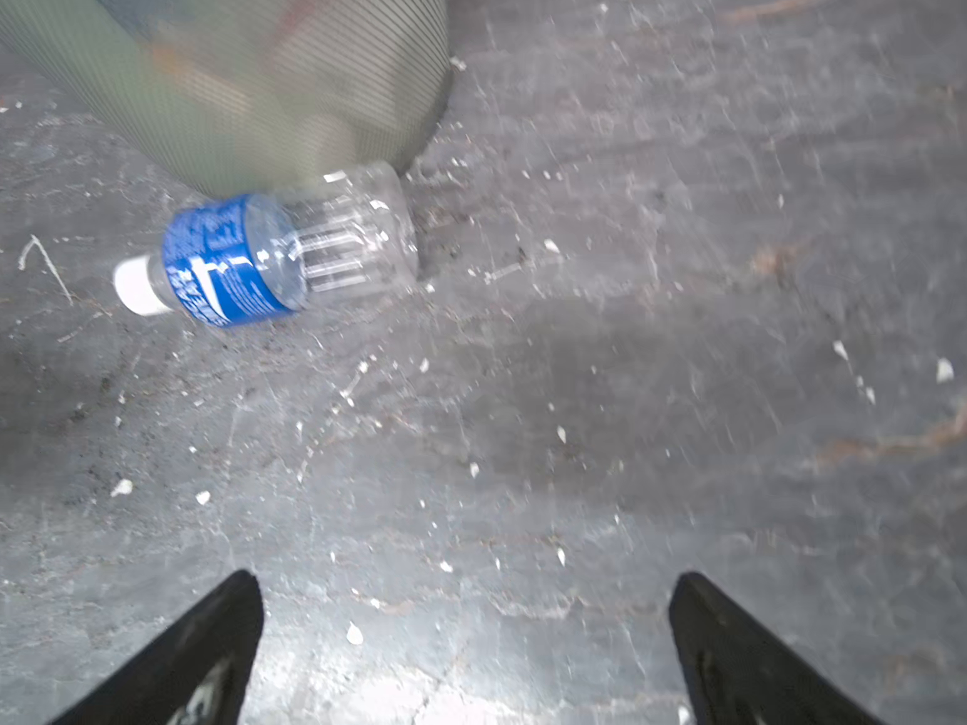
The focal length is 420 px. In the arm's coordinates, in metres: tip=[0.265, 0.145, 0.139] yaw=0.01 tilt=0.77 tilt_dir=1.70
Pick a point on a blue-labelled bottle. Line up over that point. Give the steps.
Blue-labelled bottle: at (263, 253)
Going straight down, the gripper lands at: (495, 531)
Gap right in the image: about -0.108 m
Gap up in the image: about 0.124 m
Image right, in the arm's axes = (cos(yaw), sin(yaw)) = (cos(0.01), sin(0.01)) = (1.000, 0.010)
Image up, in the arm's axes = (-sin(yaw), cos(yaw)) = (-0.010, 1.000)
Move = gap right * image right + gap up * image up = -0.108 * (1.000, 0.010) + 0.124 * (-0.010, 1.000) = (-0.109, 0.123) m
Goal = tip + move = (0.265, 0.145) + (-0.109, 0.123) = (0.156, 0.268) m
Distance to move = sqrt((-0.109)^2 + 0.123^2) = 0.164 m
Lined up to begin with (within 0.02 m)? 0.164 >= 0.02, so no
